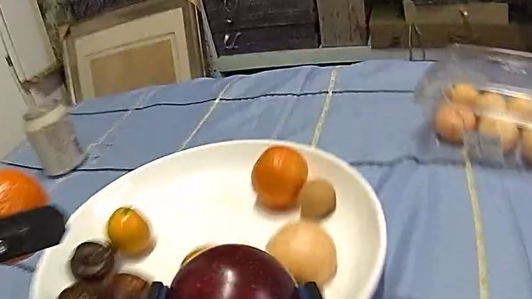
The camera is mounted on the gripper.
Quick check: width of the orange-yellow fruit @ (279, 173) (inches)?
1.6 in

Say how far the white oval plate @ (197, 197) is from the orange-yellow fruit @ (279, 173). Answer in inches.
3.6 in

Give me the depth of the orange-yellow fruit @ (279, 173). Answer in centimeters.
30.1 cm

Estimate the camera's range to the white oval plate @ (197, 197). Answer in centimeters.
36.2 cm

